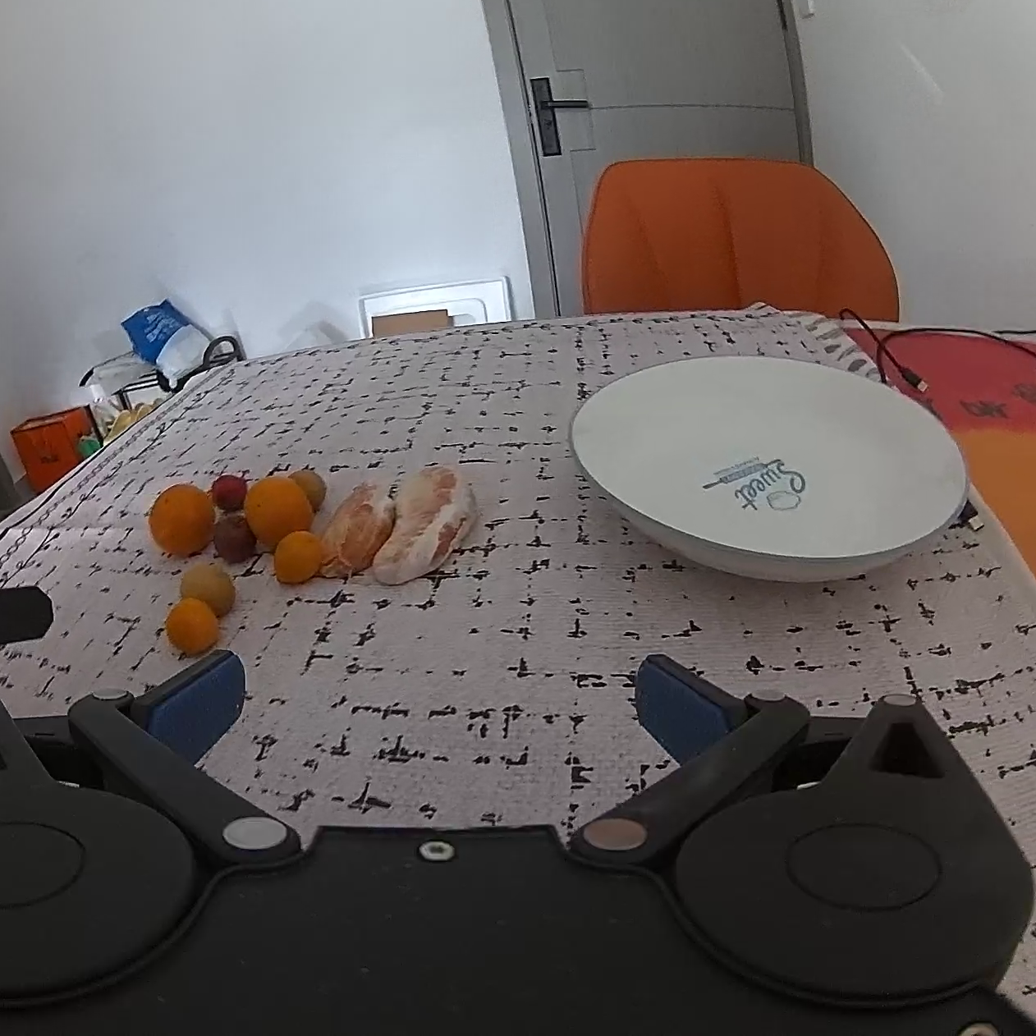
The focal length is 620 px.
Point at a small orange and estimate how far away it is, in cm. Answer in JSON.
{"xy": [299, 556], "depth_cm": 28.9}
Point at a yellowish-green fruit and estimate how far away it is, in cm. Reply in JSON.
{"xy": [208, 589], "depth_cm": 27.6}
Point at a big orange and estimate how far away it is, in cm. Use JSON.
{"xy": [182, 520], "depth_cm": 32.4}
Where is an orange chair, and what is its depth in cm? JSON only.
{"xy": [740, 236], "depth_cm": 73.6}
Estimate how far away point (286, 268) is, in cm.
183.1
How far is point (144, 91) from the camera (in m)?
1.522
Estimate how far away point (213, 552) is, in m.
0.337
